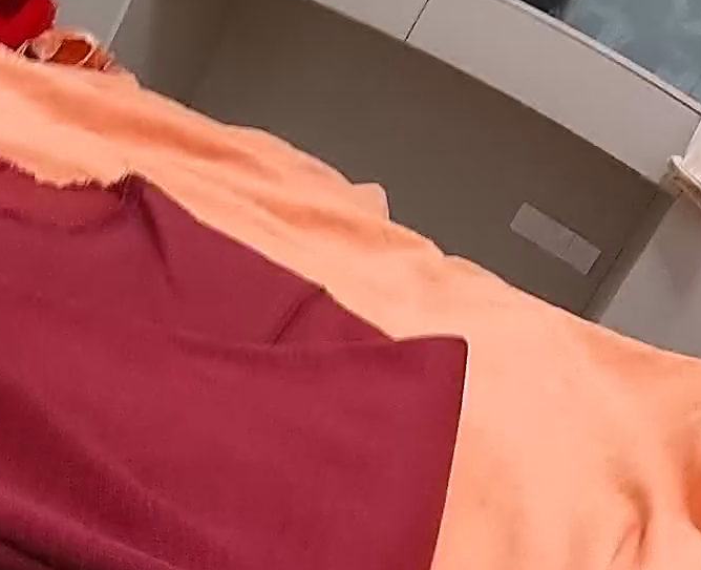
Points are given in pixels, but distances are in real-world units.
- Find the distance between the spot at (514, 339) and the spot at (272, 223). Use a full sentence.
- The direct distance between the spot at (514, 339) and the spot at (272, 223) works out to 0.160 meters.
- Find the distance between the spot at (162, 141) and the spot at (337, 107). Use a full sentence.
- The direct distance between the spot at (162, 141) and the spot at (337, 107) works out to 1.828 meters.
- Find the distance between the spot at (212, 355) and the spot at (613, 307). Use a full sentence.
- The direct distance between the spot at (212, 355) and the spot at (613, 307) works out to 1.554 meters.
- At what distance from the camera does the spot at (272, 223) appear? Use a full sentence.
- From where the picture was taken, the spot at (272, 223) is about 0.467 meters away.
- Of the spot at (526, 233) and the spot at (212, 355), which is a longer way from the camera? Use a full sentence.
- Of the spot at (526, 233) and the spot at (212, 355), the more distant from the viewpoint is the spot at (526, 233).
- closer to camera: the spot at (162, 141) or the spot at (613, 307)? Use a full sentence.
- The spot at (162, 141) and the spot at (613, 307) differ in depth, and the closer of them is the spot at (162, 141).
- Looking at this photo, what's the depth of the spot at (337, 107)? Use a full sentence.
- The spot at (337, 107) appears at a camera distance of 2.317 meters.
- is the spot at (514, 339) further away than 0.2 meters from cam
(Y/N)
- Y.
